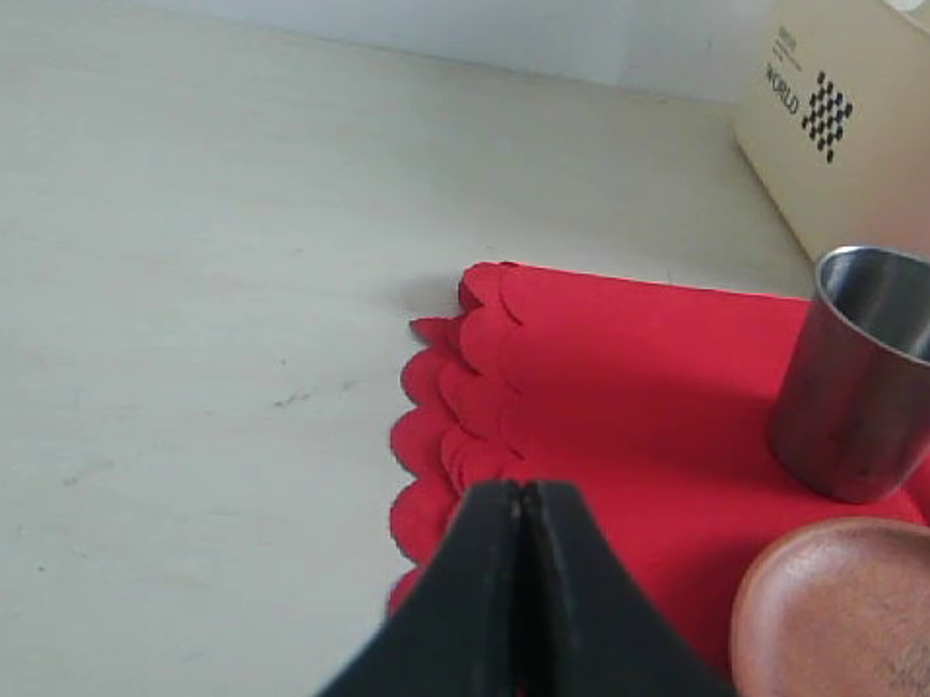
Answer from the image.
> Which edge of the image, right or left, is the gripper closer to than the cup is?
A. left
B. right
A
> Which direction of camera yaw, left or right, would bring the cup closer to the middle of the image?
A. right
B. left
A
